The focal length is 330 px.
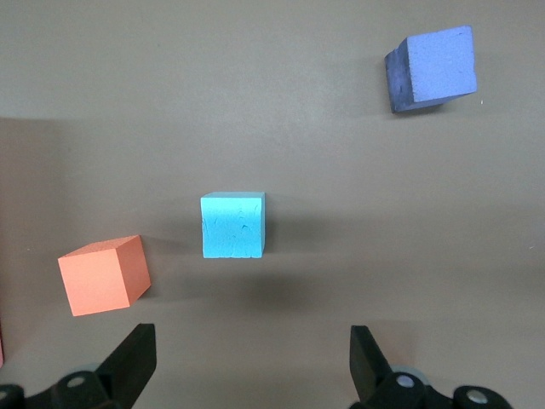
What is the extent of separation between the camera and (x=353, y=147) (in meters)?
0.367

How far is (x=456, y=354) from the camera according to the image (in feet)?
1.318

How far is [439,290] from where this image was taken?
0.390 metres

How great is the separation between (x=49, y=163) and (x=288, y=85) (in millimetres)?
280

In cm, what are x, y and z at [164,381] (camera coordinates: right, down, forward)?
(-13.7, 21.4, 40.6)

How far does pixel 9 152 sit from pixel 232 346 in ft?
1.108

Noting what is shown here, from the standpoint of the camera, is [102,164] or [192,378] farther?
[192,378]

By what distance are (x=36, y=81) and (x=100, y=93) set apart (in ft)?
0.232

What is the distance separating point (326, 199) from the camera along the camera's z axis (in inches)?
14.75

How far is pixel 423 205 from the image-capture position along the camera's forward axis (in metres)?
0.376

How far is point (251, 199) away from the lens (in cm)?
31.7

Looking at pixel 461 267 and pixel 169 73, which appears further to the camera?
pixel 461 267

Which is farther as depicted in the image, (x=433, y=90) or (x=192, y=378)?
(x=192, y=378)

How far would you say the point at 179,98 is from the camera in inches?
14.11

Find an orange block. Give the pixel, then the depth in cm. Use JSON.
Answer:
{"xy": [105, 274], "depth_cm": 32.4}

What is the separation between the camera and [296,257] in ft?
1.260

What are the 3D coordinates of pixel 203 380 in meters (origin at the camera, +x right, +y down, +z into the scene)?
(-0.089, 0.213, 0.406)

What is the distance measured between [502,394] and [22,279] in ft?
1.977
